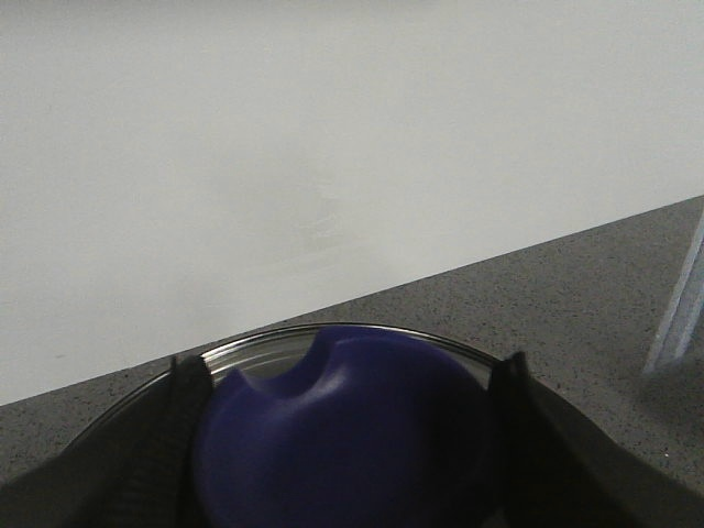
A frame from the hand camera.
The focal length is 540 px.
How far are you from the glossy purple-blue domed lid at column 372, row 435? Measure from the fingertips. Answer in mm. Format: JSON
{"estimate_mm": 9}
